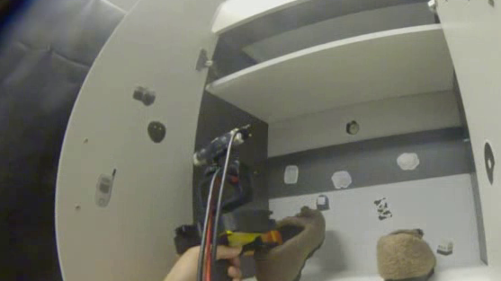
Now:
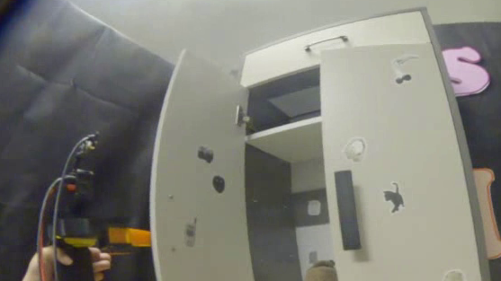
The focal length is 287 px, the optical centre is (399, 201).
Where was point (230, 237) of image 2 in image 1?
[163, 201]
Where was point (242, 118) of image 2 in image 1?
[203, 63]
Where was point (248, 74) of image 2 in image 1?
[221, 19]
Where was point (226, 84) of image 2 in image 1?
[189, 27]
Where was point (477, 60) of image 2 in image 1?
hidden
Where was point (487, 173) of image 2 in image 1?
out of view
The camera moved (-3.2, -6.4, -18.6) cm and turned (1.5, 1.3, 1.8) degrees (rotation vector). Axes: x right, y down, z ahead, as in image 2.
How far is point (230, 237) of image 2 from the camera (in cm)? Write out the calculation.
Same point in image 1: (163, 201)
Lens distortion: too large to triangulate
Depth ≈ 52.5 cm
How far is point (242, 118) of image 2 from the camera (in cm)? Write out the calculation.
Same point in image 1: (203, 63)
Lens distortion: too large to triangulate
Depth ≈ 60.8 cm
